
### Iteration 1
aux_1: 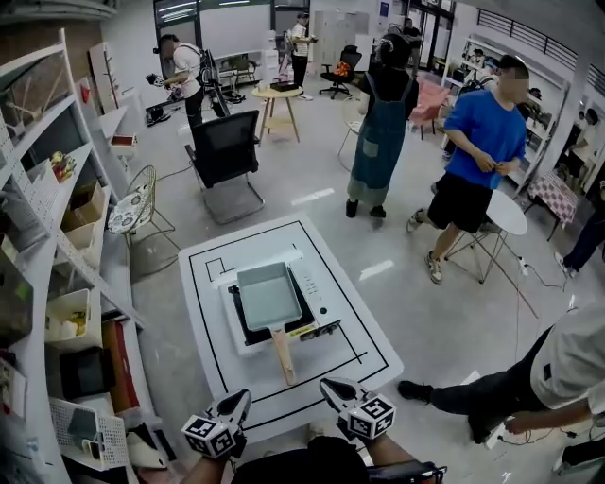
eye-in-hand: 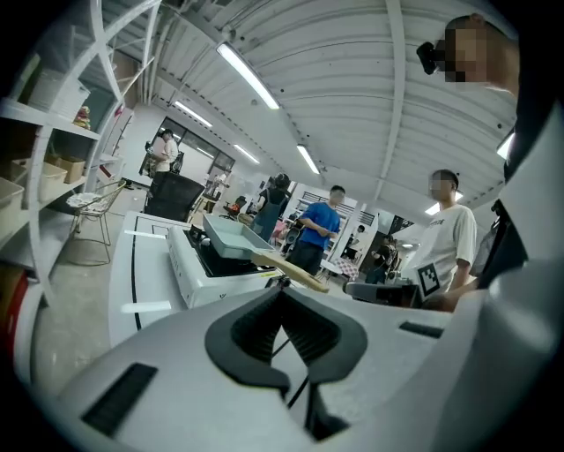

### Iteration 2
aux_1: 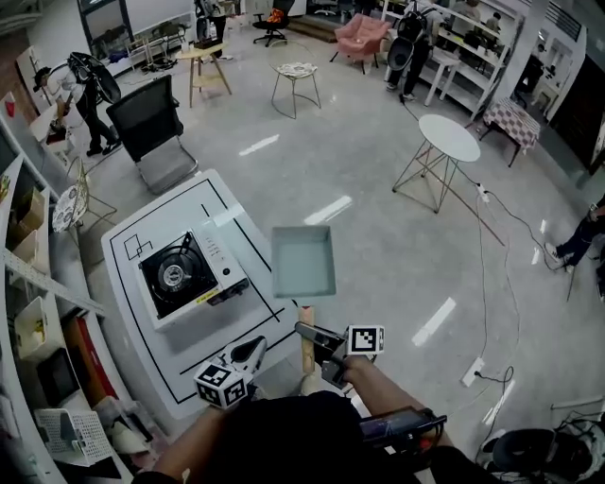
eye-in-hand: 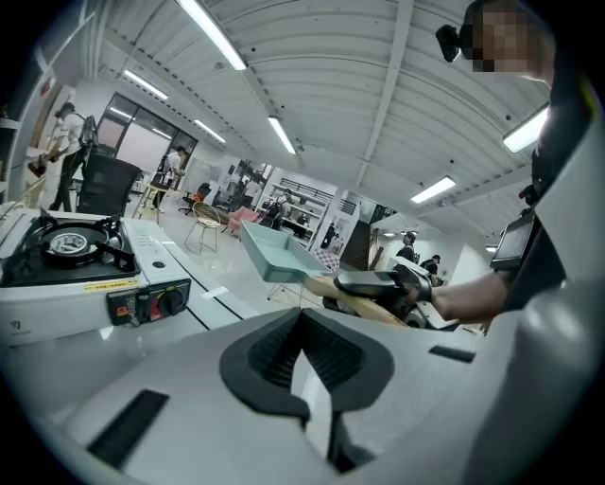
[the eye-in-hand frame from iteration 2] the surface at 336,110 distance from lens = 172 cm
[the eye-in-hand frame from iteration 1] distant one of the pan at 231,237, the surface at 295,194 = the surface at 295,194
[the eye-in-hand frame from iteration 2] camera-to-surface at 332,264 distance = 322 cm
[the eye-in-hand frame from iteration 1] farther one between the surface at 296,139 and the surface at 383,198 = the surface at 383,198
